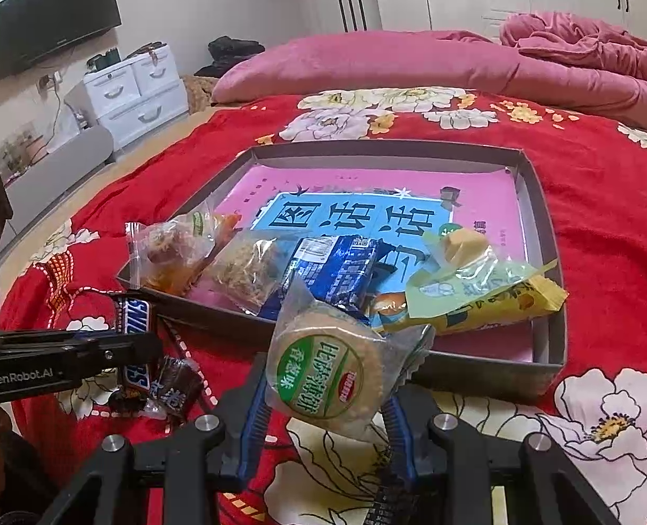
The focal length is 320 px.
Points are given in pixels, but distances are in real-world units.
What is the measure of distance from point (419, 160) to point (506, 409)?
0.244m

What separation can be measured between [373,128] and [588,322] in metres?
0.331

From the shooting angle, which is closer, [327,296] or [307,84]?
[327,296]

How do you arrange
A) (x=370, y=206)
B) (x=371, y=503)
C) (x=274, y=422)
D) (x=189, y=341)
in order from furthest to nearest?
(x=370, y=206) → (x=189, y=341) → (x=274, y=422) → (x=371, y=503)

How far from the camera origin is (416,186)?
11.05 inches

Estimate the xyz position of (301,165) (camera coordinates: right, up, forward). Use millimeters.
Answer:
(-24, 109, 348)

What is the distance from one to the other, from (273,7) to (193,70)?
1.214 metres

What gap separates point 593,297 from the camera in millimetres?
151

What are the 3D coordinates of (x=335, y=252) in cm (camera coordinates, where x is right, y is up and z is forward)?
(0.7, 0.6, 19.6)

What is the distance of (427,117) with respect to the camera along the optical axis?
359 mm

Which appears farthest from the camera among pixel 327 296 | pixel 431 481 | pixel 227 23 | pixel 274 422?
pixel 227 23

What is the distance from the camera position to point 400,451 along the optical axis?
0.236 feet

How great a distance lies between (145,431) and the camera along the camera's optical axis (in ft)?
0.492

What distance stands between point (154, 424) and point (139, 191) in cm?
36.8

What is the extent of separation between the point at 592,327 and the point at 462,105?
15.50 inches

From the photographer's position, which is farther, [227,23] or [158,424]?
[227,23]

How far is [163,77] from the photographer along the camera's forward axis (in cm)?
133.3

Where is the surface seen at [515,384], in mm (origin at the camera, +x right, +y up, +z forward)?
(88, -55, 121)

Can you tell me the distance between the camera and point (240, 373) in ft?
0.567

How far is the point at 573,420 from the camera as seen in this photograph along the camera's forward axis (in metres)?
0.105

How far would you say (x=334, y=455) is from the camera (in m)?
0.129

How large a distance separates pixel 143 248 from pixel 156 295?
40 millimetres

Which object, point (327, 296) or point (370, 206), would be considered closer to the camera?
point (327, 296)
